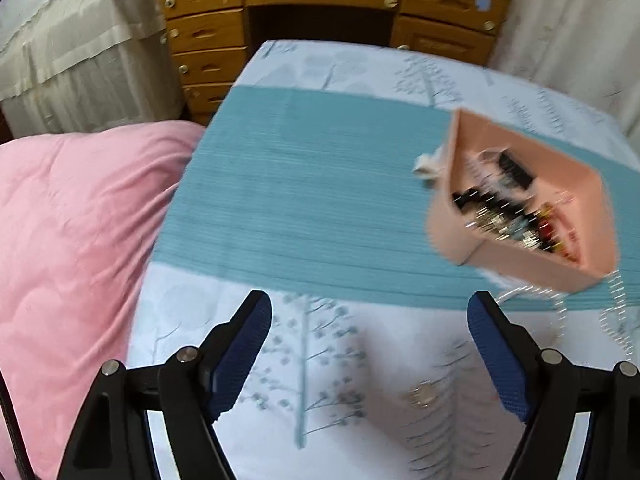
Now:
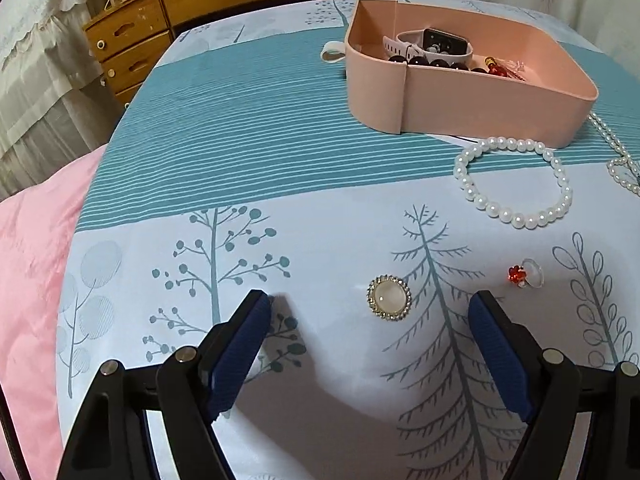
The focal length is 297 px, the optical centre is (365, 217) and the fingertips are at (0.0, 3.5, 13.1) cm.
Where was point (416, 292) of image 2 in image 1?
[440, 391]
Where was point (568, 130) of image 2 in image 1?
[583, 288]
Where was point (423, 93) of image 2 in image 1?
[489, 250]
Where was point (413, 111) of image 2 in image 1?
[476, 256]
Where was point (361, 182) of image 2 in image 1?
[424, 305]
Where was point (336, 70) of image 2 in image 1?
[420, 179]
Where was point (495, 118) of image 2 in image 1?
[533, 272]
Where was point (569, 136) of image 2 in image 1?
[584, 287]
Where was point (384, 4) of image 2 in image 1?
[477, 122]
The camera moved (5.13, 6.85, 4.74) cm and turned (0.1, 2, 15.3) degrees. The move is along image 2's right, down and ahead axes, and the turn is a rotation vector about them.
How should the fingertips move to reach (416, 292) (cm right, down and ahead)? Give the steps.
Same point in image 1: (440, 391)
Lens distortion: too large to triangulate
Estimated depth ≈ 12.3 cm
Right of the camera = (x − centre x) × depth / focal length = (416 − 365) × 12.3 / 297 = 2.1 cm
Down from the camera = (y − centre y) × depth / focal length = (292 − 217) × 12.3 / 297 = 3.1 cm
Offset = (right, down, depth) − fingertips = (2.1, 3.1, 12.3) − (0.0, 3.5, 13.1) = (2.1, -0.4, -0.8) cm
Between the fingers? maybe
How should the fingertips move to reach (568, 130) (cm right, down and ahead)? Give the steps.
Same point in image 1: (583, 288)
Lens distortion: too large to triangulate
Estimated depth ≈ 15.8 cm
Right of the camera ≈ 13.5 cm
Down from the camera ≈ -5.9 cm
Offset = (right, down, depth) − fingertips = (13.5, -5.9, 15.8) − (0.0, 3.5, 13.1) = (13.5, -9.4, 2.7) cm
Between the fingers? no
